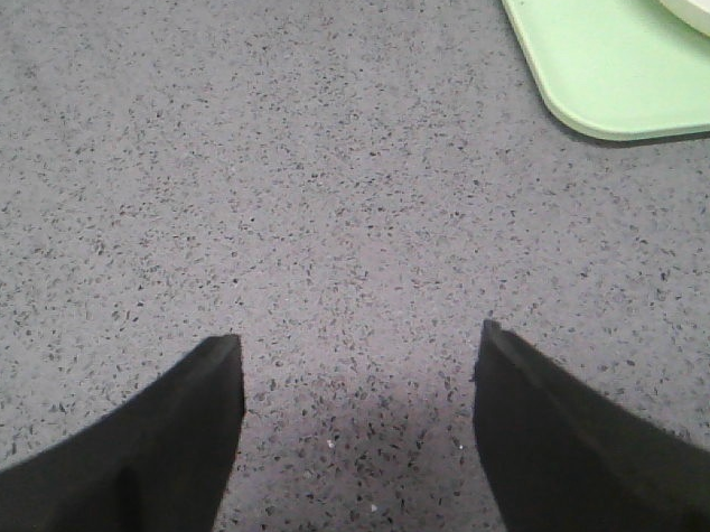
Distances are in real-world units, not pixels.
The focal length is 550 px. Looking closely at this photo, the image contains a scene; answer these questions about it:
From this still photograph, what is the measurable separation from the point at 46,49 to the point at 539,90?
11.03 inches

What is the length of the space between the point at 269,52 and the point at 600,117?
184mm

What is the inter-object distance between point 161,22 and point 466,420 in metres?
0.284

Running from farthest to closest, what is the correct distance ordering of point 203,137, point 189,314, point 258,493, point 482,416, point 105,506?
point 203,137, point 189,314, point 258,493, point 482,416, point 105,506

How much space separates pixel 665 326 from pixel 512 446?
169 millimetres

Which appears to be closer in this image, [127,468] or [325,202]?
[127,468]

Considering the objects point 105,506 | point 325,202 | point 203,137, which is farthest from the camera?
point 203,137

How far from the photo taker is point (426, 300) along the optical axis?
0.783 feet

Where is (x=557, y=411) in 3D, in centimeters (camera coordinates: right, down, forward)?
(2.8, 2.0, 7.9)

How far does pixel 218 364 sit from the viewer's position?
100mm

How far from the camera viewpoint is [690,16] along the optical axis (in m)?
0.292

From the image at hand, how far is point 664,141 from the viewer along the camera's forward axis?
0.277 m

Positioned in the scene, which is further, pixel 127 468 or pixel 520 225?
pixel 520 225

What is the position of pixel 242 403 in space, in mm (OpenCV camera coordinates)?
(-24, 30, 122)

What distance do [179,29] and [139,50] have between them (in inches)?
1.08

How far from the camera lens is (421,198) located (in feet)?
0.866

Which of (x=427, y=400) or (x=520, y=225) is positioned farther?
(x=520, y=225)

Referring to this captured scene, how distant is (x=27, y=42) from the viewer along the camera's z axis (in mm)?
324

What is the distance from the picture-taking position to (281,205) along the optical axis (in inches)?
10.39

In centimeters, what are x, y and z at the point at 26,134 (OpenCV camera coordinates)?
(-17.2, -6.9, 28.9)

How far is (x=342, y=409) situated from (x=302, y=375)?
0.021 m

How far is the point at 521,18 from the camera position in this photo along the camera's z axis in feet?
1.005

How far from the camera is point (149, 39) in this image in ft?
1.058
